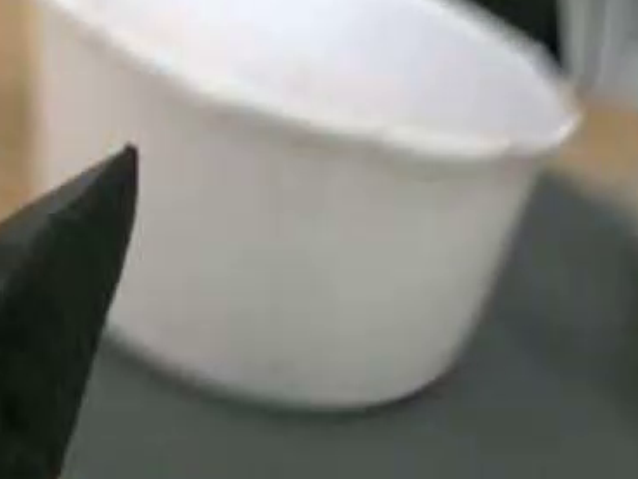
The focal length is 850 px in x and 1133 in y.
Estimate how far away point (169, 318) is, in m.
0.29
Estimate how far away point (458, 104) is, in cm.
40.6
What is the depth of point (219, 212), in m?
0.27
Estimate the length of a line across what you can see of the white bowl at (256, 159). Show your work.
True size ≈ 17.5 cm
Edge pixels: (35, 79), (504, 250)
Size in pixels = √((504 − 35)² + (250 − 79)²) = 499 px
